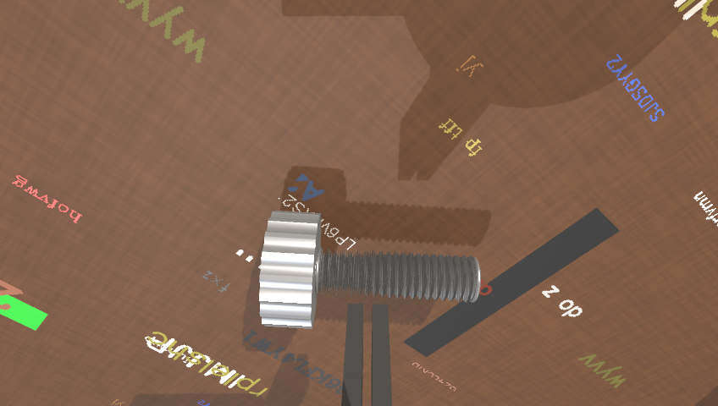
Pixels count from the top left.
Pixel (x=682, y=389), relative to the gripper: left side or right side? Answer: right
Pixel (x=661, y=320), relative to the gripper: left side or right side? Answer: right
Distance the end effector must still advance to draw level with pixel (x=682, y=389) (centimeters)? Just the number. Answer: 6.1
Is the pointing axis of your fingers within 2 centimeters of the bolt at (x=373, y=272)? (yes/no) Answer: yes
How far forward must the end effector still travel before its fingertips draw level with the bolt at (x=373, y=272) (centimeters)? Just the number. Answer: 3.3
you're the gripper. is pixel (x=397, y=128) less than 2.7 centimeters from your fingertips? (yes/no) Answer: no
